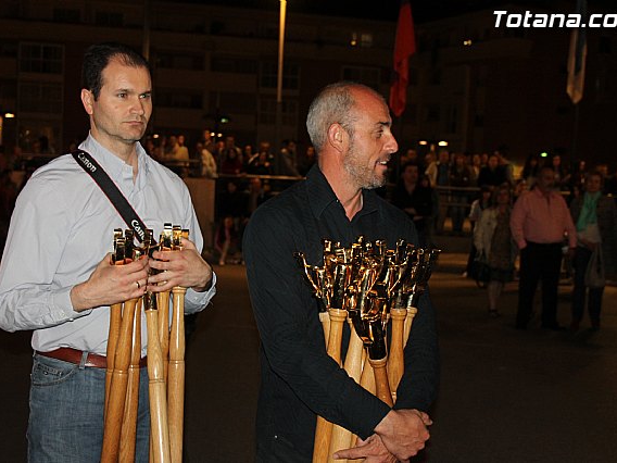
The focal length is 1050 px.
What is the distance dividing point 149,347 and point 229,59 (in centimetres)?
5870

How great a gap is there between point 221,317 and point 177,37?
46.9m

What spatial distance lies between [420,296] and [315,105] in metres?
0.82

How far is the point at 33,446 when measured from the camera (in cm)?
387

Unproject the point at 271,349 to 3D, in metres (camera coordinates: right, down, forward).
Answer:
(-0.13, 0.41, 3.59)

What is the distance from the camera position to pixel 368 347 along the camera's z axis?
3342mm

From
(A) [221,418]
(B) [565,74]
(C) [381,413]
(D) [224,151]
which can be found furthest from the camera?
(B) [565,74]

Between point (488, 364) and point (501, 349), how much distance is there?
1.11 m

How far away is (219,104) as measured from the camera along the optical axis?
6151 cm

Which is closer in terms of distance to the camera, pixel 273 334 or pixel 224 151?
pixel 273 334

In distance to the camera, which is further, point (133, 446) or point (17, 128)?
point (17, 128)

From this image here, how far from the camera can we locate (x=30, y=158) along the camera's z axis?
88.0 ft

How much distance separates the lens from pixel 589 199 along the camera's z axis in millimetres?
14644

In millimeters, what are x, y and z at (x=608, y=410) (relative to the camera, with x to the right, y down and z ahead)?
(2659, 1582, 9255)

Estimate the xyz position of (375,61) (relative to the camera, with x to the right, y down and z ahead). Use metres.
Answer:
(3.88, -9.89, 60.81)

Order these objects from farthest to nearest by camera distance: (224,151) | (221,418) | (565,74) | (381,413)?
(565,74) > (224,151) > (221,418) > (381,413)

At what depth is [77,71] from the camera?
58.2 metres

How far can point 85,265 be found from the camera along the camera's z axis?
3850 mm

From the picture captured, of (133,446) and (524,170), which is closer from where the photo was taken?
(133,446)

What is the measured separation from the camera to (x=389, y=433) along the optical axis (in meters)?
3.40

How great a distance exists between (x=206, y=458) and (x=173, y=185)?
360cm

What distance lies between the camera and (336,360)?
342 cm

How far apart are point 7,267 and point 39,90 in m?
57.1
